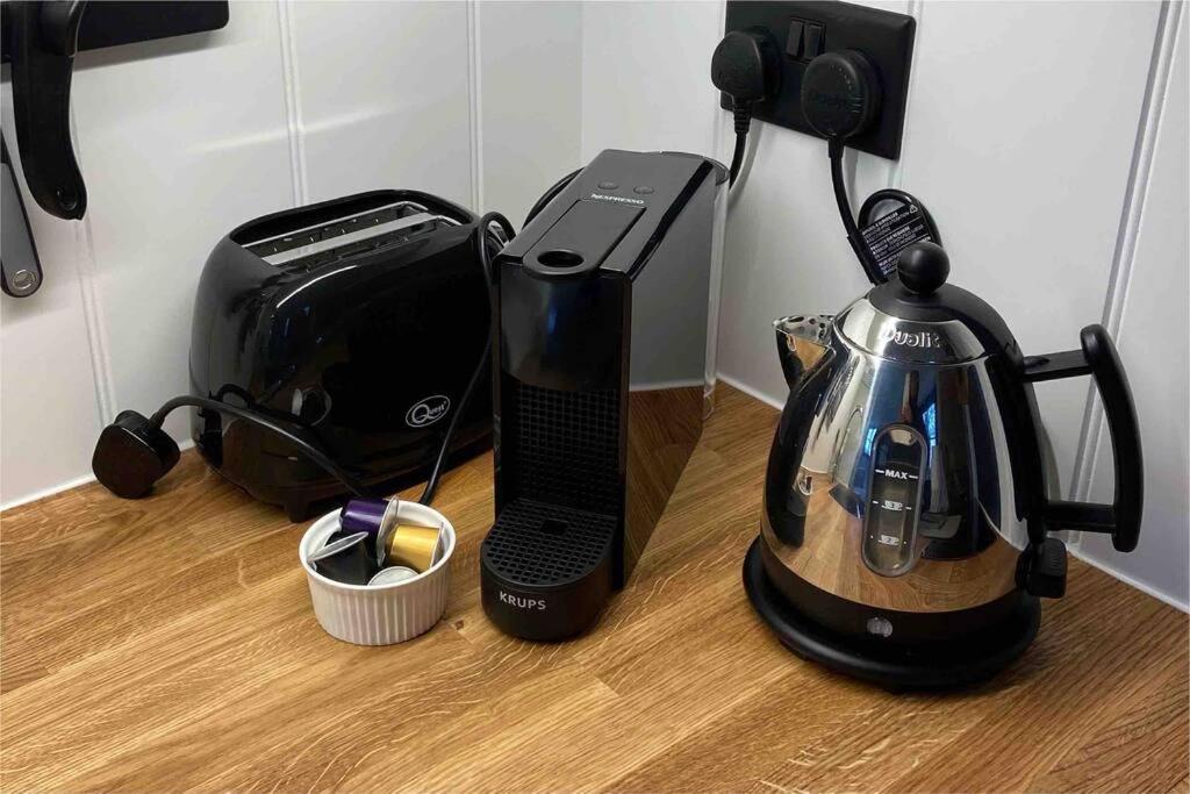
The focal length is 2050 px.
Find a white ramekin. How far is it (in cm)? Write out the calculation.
Position in the image: (381, 599)
Edge pixels: (310, 601), (449, 576)
Span in pixels = √((449 - 310)² + (601 - 576)²) = 141 px
Actual span ≈ 8.5 cm
Distance = focal length × actual span / span in pixels = 2050 × 8.5 / 141 = 123.6 cm
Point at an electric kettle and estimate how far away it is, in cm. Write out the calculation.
Position in the image: (923, 483)
Edge pixels: (876, 679), (969, 293)
Span in pixels = √((969 - 876)² + (679 - 293)²) = 397 px
Actual span ≈ 22.7 cm
Distance = focal length × actual span / span in pixels = 2050 × 22.7 / 397 = 117.2 cm
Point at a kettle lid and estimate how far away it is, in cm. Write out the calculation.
Position in the image: (926, 314)
Edge pixels: (852, 305), (1006, 329)
Span in pixels = √((1006 - 852)² + (329 - 305)²) = 156 px
Actual span ≈ 8.8 cm
Distance = focal length × actual span / span in pixels = 2050 × 8.8 / 156 = 115.6 cm
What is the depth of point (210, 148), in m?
1.378
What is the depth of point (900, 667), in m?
1.195
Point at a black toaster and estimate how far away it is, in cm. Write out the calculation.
Position in the image: (341, 343)
Edge pixels: (224, 474), (464, 209)
Span in pixels = √((464 - 224)² + (474 - 209)²) = 358 px
Actual span ≈ 23.3 cm
Distance = focal length × actual span / span in pixels = 2050 × 23.3 / 358 = 133.4 cm
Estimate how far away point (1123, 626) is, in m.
1.271
